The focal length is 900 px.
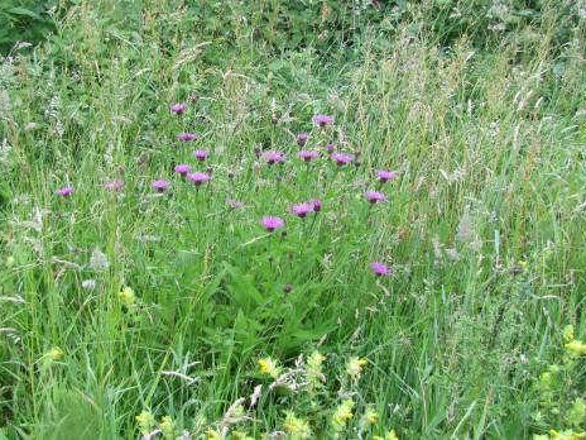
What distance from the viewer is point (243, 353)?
7.21 ft

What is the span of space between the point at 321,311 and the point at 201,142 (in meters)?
1.17

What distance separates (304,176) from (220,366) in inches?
27.4

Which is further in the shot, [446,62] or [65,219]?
[446,62]

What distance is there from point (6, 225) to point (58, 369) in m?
0.94

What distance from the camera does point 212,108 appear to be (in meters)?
3.69

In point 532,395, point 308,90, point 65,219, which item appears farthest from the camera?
point 308,90

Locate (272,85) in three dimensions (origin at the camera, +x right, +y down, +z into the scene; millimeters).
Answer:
(-94, -607, 4046)

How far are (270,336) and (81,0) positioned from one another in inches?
76.0

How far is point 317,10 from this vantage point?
189 inches

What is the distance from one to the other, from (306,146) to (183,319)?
87 cm

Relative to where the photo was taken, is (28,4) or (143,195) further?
(28,4)

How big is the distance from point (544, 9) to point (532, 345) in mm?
2581

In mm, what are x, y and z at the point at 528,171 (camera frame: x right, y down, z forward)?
(754, -156, 2896)

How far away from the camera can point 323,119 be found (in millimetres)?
2785

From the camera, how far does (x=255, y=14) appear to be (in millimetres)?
4192

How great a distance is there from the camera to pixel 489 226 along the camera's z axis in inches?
115

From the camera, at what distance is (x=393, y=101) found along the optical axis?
138 inches

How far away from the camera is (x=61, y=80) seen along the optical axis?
12.3ft

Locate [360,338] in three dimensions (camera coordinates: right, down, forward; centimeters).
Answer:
(18, 31, 239)

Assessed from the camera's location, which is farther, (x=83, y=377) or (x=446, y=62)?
(x=446, y=62)

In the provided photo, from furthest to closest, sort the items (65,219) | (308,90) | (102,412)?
(308,90) > (65,219) > (102,412)

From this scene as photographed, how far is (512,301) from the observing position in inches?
81.8
